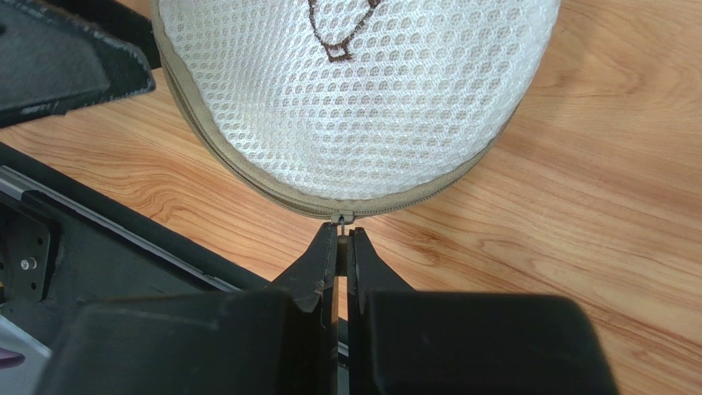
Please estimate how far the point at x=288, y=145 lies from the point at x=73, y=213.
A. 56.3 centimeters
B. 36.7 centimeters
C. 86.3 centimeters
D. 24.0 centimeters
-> D
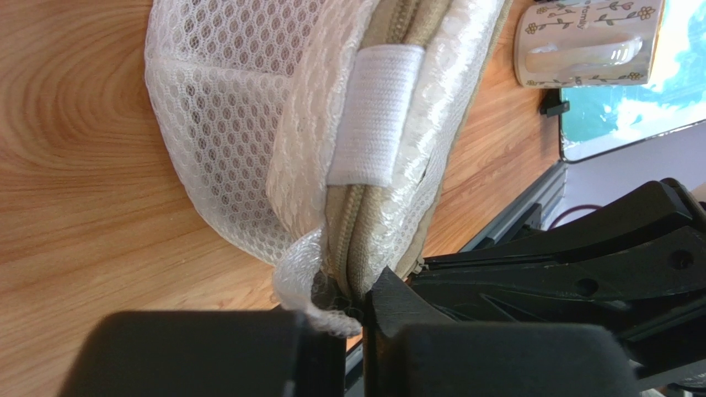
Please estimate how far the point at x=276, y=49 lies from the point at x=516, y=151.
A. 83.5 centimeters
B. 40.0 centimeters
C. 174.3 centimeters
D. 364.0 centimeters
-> B
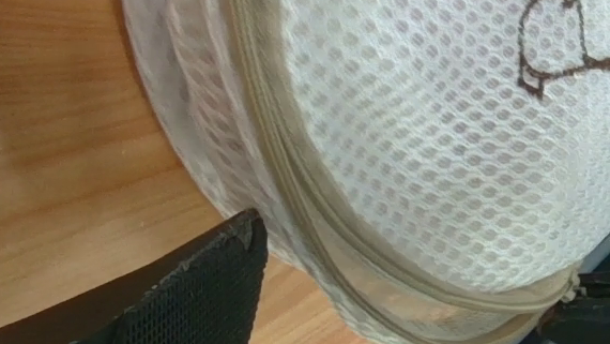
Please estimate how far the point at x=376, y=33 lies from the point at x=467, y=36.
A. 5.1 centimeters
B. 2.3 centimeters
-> B
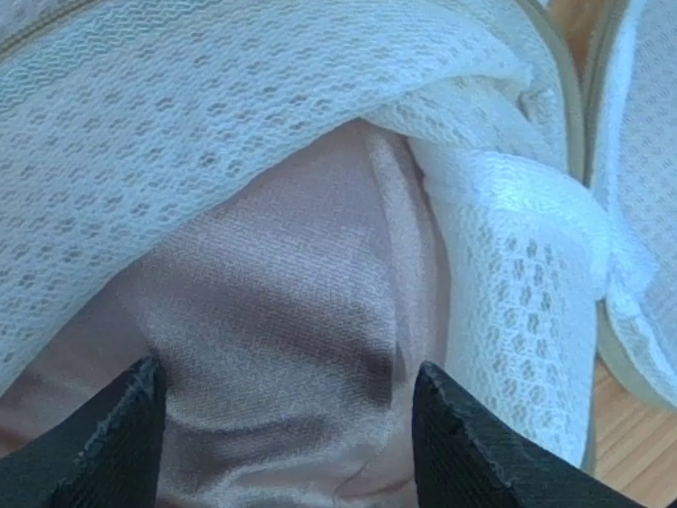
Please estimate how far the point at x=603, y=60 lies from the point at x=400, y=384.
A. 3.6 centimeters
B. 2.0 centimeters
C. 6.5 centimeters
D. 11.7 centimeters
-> D
